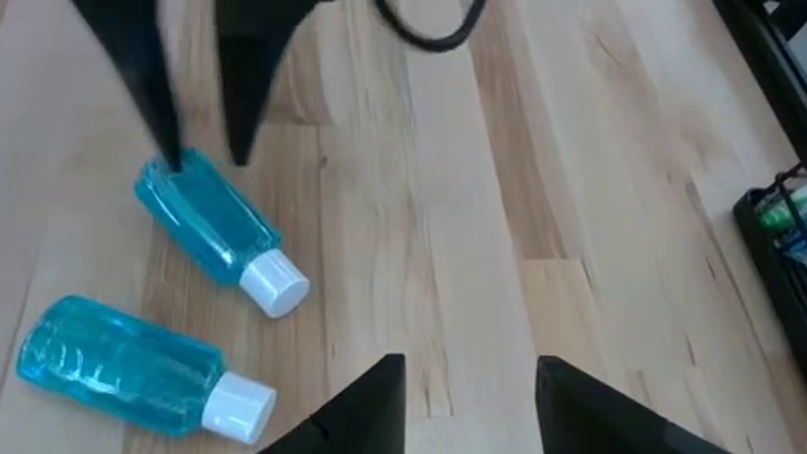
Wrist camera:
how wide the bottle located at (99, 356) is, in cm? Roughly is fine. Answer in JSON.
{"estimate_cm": 3}
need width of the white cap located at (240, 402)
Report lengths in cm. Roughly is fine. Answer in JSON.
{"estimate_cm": 2}
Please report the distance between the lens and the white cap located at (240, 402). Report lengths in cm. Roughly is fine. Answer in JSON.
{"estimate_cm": 19}
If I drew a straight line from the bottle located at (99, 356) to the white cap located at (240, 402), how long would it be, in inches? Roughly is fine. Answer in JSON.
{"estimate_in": 2}
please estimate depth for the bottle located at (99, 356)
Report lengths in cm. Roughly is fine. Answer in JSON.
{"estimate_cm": 19}
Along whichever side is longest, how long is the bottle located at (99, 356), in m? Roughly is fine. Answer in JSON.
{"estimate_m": 0.09}
